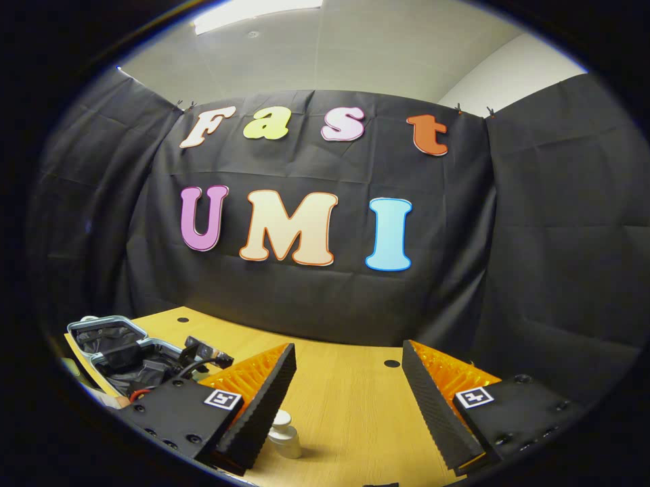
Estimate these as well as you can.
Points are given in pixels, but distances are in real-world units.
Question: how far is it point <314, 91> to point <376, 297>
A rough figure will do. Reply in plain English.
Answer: Roughly 1.22 metres in a straight line.

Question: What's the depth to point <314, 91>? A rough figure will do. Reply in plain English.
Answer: 0.90 metres from the camera.

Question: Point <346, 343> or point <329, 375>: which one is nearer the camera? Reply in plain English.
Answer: point <329, 375>

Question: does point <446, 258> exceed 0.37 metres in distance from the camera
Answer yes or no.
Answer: yes

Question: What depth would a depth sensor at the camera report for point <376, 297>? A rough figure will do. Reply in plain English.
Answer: 0.79 metres, roughly.

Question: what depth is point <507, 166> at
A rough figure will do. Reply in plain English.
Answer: 0.66 metres, roughly.

